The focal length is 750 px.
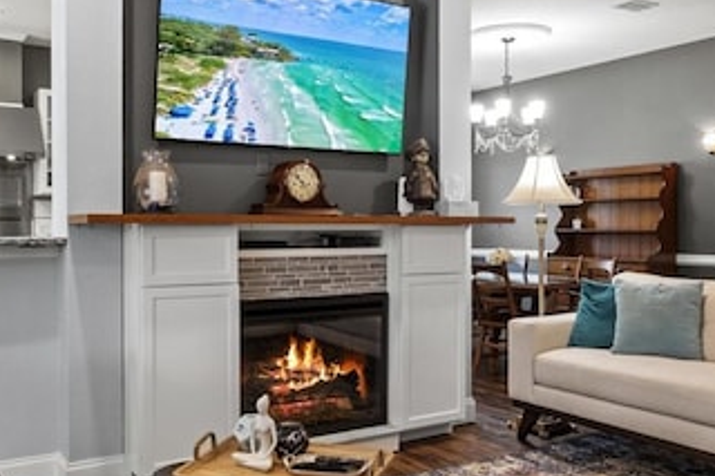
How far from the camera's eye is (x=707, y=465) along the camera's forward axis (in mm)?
3644

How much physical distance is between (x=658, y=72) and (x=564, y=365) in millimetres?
4560

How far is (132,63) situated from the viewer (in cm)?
349

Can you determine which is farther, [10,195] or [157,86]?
[10,195]

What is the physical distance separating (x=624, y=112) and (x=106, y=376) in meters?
6.10

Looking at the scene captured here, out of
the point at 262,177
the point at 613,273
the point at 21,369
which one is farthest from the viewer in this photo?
the point at 613,273

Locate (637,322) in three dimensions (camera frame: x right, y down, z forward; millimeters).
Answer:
(1374, 421, 3837)

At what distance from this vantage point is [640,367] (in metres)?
3.53

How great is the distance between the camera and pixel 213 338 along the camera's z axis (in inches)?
131

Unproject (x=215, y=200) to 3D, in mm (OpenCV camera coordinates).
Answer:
(-724, -191, 3780)

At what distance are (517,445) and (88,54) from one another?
2.83 meters

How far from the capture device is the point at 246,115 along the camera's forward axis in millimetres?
3788

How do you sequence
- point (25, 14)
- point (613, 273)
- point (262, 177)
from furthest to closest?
1. point (613, 273)
2. point (25, 14)
3. point (262, 177)

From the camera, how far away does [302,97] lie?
395cm

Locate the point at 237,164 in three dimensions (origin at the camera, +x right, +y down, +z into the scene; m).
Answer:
(-0.62, -0.38, 3.85)

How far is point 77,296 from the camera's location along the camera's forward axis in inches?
124

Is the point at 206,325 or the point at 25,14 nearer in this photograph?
the point at 206,325

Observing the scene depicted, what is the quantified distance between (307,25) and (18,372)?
2215 millimetres

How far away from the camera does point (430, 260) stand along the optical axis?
402 centimetres

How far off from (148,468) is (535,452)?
1.91 m

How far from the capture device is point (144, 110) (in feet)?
11.6

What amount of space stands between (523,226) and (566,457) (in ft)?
16.7

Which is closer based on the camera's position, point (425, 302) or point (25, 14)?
point (425, 302)
